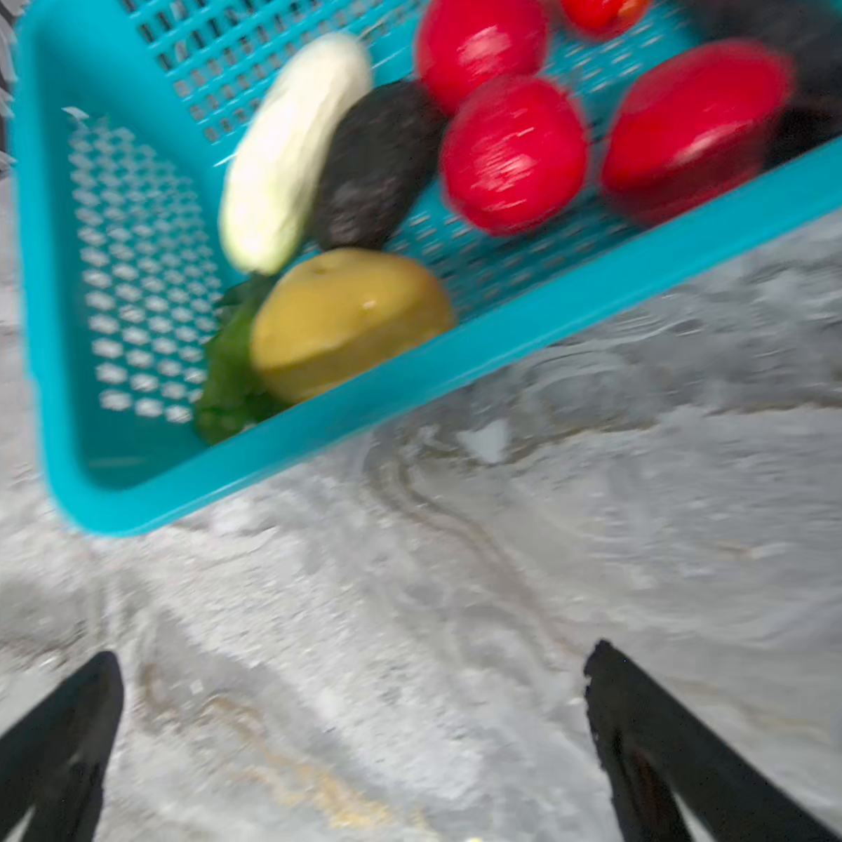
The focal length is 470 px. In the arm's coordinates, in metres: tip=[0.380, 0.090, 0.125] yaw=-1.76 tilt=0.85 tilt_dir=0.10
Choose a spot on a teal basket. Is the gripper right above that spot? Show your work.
Teal basket: at (144, 80)
Spot straight below the gripper: (438, 627)
Error right in the picture ≈ -0.131 m
Error up in the picture ≈ 0.258 m
Picture right, in the arm's axes = (cos(yaw), sin(yaw)) = (cos(-1.76), sin(-1.76)) = (-0.188, -0.982)
Picture up, in the arm's axes = (-sin(yaw), cos(yaw)) = (0.982, -0.188)
Move = error right · picture right + error up · picture up = -0.131 · (-0.188, -0.982) + 0.258 · (0.982, -0.188) = (0.278, 0.080) m
Goal = tip + move = (0.380, 0.090) + (0.278, 0.080) = (0.658, 0.170) m
Length of the move = √(0.278² + 0.080²) = 0.289 m
Lined up (within 0.02 m)? 0.289 ≥ 0.02, so no
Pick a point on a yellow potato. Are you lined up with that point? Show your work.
Yellow potato: at (360, 305)
Spot straight below the gripper: (438, 627)
Error right in the picture ≈ -0.014 m
Error up in the picture ≈ 0.112 m
Picture right, in the arm's axes = (cos(yaw), sin(yaw)) = (cos(-1.76), sin(-1.76)) = (-0.188, -0.982)
Picture up, in the arm's axes = (-sin(yaw), cos(yaw)) = (0.982, -0.188)
Move = error right · picture right + error up · picture up = -0.014 · (-0.188, -0.982) + 0.112 · (0.982, -0.188) = (0.113, -0.007) m
Goal = tip + move = (0.380, 0.090) + (0.113, -0.007) = (0.493, 0.083) m
Length of the move = √(0.113² + (-0.007)²) = 0.113 m
Lined up (within 0.02 m)? 0.113 ≥ 0.02, so no
